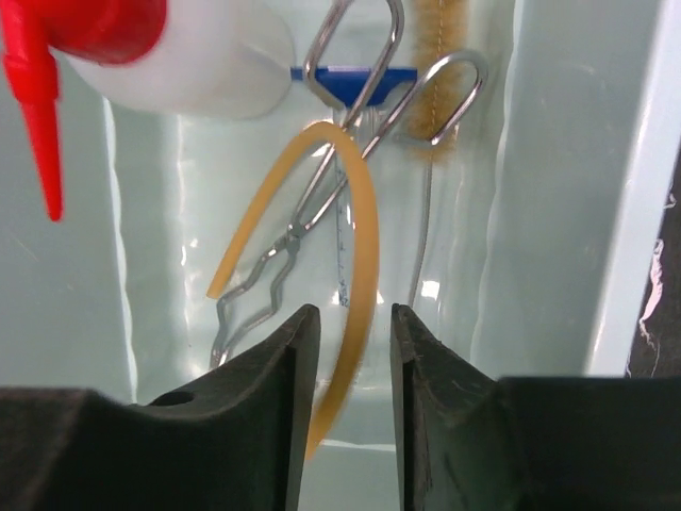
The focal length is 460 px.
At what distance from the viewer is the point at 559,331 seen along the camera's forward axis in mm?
130

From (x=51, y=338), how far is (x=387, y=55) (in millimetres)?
181

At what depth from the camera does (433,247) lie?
0.252 meters

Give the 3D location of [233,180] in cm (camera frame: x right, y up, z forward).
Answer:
(-5.8, 4.1, 25.7)

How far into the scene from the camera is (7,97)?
0.168 m

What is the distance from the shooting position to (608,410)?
31mm

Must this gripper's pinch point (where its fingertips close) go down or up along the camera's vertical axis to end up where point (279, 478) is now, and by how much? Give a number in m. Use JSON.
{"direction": "down", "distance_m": 0.031}

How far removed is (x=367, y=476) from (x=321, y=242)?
125mm

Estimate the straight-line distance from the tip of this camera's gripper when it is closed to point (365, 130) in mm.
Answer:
113

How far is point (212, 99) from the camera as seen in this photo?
0.577 feet

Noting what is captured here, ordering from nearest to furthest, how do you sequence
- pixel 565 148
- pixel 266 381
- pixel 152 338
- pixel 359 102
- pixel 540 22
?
1. pixel 266 381
2. pixel 565 148
3. pixel 540 22
4. pixel 359 102
5. pixel 152 338

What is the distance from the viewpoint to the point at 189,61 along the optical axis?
147 millimetres

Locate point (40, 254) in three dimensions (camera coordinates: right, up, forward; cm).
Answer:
(-11.6, 0.0, 18.7)

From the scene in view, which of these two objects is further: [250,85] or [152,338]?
[152,338]

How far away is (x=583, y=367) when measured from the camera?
0.115m

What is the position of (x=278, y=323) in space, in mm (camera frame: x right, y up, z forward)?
(-36, -40, 277)

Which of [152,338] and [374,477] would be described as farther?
[152,338]

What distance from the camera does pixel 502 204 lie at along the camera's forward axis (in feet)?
0.650

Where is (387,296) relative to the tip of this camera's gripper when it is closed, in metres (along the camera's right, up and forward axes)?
(0.024, -0.004, 0.114)

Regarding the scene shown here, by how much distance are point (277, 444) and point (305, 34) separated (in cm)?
19.9

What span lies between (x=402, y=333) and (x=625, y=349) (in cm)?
5.7

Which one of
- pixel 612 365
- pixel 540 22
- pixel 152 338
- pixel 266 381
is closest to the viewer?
pixel 266 381

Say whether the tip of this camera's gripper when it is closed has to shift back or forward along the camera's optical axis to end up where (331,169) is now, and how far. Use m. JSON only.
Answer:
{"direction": "forward", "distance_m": 0.093}

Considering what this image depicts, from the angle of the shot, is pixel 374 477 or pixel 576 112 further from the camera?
pixel 374 477

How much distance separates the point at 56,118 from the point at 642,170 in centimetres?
14.3

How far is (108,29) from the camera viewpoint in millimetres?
118

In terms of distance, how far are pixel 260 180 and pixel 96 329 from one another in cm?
10.8
